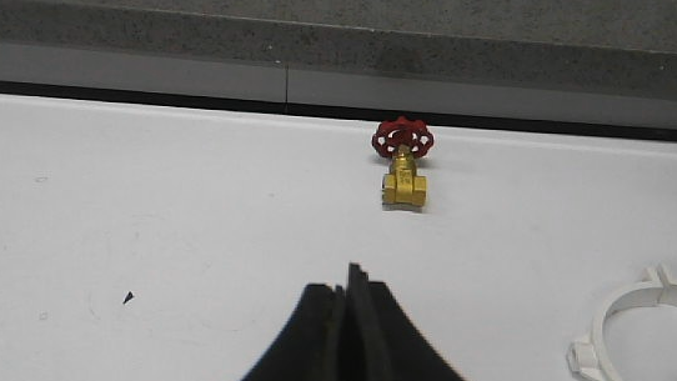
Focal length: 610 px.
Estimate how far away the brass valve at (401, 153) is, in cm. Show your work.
Actual span ~ 7.3 cm
Endpoints: (397, 202), (404, 118)
Apparent span = sqrt((404 - 397)**2 + (202 - 118)**2) = 84 px
Depth = focal length * actual span / apparent span = 610 * 7.3 / 84 = 53.0 cm
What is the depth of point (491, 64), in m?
0.538
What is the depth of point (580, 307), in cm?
42.6
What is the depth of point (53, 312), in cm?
39.6
